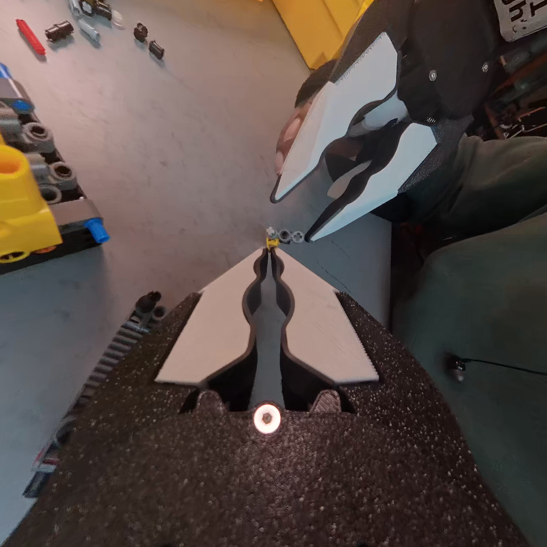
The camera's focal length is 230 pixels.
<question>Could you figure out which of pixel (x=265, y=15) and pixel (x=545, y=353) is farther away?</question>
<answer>Pixel (x=265, y=15) is farther.</answer>
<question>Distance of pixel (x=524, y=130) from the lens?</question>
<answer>Maybe 2495 millimetres.</answer>
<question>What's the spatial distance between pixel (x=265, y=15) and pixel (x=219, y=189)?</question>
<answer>I get 276 millimetres.</answer>
